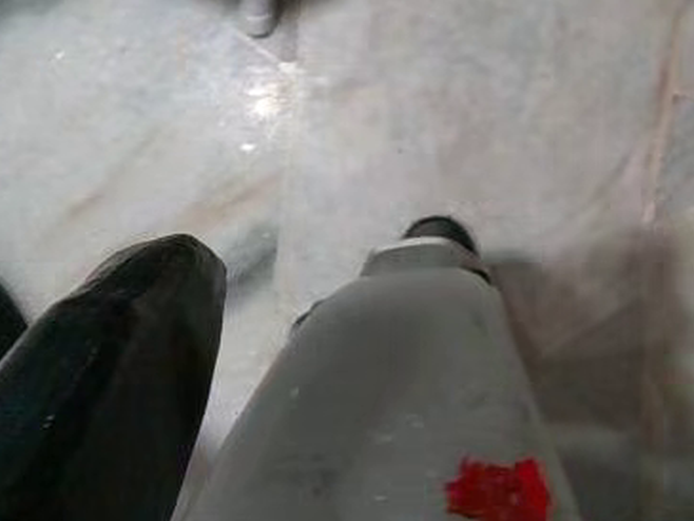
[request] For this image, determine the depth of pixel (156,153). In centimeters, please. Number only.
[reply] 60.5
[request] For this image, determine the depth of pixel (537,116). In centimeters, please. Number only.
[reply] 58.2
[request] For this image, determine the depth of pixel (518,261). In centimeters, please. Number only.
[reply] 60.0
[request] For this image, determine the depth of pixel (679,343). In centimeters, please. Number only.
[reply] 60.2
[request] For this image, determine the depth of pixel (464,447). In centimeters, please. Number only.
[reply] 13.6
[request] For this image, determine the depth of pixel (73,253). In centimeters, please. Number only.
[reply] 62.0
